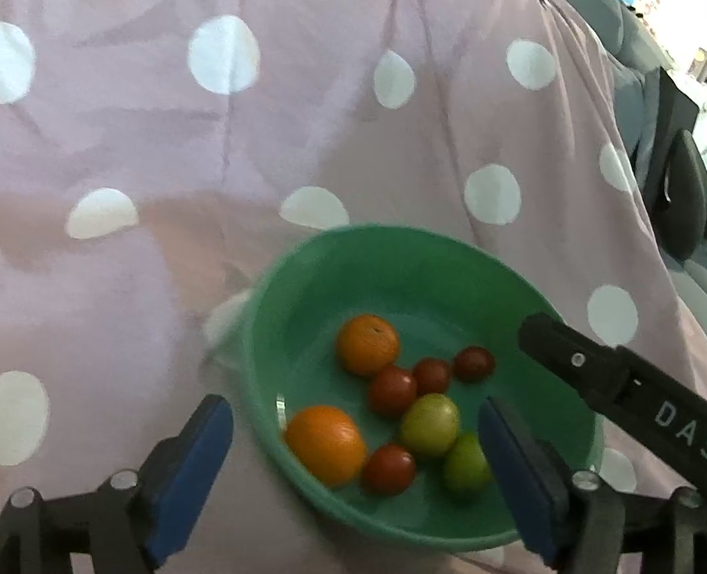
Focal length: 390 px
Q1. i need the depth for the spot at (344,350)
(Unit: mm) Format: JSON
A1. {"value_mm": 247}

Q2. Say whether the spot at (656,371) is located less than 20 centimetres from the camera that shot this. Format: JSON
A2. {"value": true}

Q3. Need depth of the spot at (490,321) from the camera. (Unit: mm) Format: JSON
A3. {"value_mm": 278}

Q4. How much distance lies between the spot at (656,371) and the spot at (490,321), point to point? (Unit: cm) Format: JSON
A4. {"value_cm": 20.1}

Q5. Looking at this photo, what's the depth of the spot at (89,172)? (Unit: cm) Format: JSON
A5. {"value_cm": 27.4}

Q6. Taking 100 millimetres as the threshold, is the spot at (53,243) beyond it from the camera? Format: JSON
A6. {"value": true}

